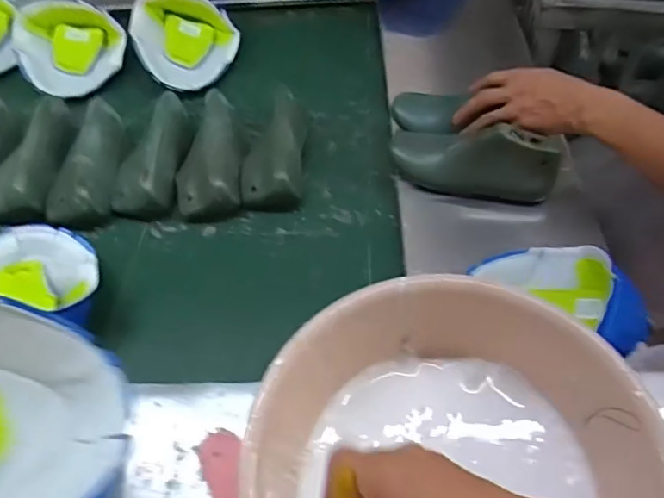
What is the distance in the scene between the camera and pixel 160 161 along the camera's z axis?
0.781 meters

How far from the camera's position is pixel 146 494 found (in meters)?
0.509

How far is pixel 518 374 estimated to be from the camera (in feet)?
1.693

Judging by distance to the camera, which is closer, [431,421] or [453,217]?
[431,421]

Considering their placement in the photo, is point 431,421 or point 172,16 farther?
point 172,16

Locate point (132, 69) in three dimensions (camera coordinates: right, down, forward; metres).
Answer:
(-0.356, -0.321, 0.989)

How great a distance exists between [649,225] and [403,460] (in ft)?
1.998

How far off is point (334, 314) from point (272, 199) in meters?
0.329

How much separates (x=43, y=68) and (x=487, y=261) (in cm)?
81.9

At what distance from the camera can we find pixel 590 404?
1.497 feet

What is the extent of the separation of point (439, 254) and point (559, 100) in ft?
0.768

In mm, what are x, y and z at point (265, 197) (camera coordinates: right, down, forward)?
(-90, -70, 752)

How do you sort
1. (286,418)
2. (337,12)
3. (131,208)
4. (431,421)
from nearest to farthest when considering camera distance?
(286,418), (431,421), (131,208), (337,12)

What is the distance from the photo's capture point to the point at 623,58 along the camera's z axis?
101.8 cm

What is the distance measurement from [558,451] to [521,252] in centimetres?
23.6

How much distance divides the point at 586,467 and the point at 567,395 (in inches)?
2.38

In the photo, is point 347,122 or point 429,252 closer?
point 429,252

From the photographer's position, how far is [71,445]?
34.9 centimetres

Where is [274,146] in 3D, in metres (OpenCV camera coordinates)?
(-0.080, -0.144, 0.764)

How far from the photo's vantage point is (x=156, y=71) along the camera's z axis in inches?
36.44

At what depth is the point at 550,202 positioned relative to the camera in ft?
2.417

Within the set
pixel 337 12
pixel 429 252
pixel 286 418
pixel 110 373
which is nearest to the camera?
pixel 110 373

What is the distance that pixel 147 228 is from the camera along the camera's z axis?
76.4 centimetres
